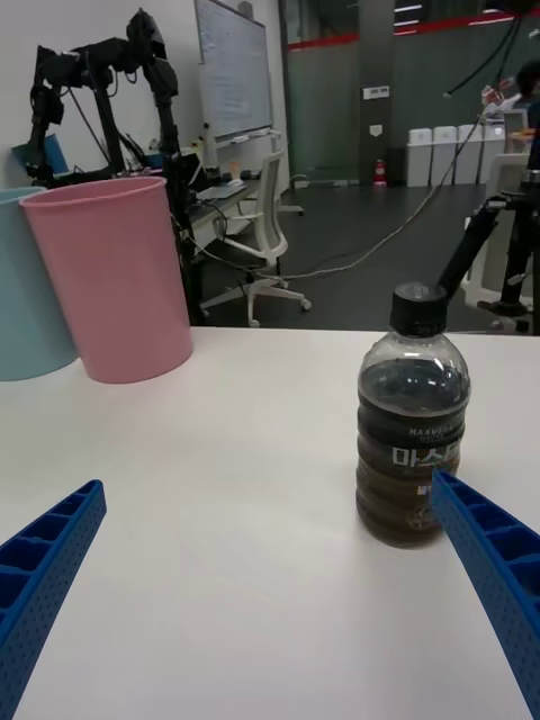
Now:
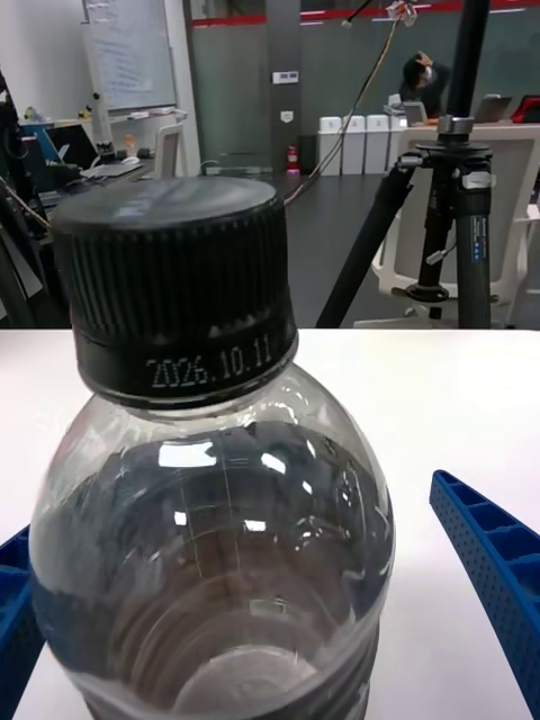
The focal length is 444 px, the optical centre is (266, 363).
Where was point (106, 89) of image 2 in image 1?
[214, 118]
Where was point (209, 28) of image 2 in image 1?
[303, 51]
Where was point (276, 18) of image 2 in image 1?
[369, 36]
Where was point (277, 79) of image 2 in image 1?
[367, 94]
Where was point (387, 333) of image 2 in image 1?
[472, 337]
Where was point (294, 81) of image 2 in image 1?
[384, 95]
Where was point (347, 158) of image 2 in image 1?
[436, 169]
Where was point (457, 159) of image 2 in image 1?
[536, 203]
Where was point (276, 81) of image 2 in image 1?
[366, 97]
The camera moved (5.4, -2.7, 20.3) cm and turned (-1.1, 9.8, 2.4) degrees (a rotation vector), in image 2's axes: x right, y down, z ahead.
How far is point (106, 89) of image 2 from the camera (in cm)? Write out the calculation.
Match in image 1: (214, 118)
Lens distortion: too large to triangulate
Estimated depth ~ 289.8 cm
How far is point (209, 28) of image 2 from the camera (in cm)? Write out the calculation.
Match in image 1: (303, 51)
Lens distortion: too large to triangulate
Estimated depth ~ 565.2 cm
